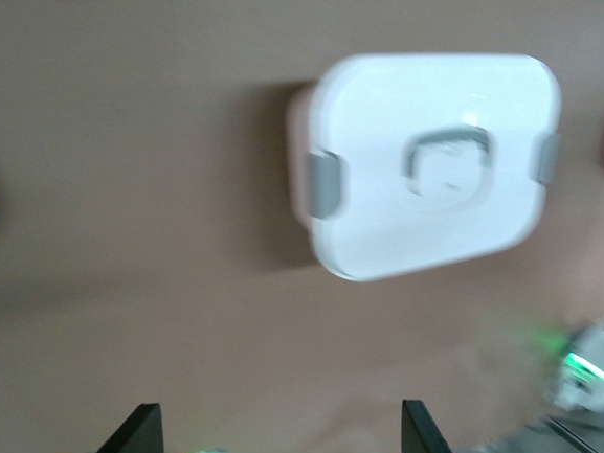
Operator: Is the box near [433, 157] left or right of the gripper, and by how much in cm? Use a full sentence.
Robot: In the left-right direction, the box is displaced from the claw by 14.9 centimetres to the right.
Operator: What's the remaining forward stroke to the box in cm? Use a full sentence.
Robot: Looking down the gripper's axis, the fingertips are behind the box by 30.4 centimetres.
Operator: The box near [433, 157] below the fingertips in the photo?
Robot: No.
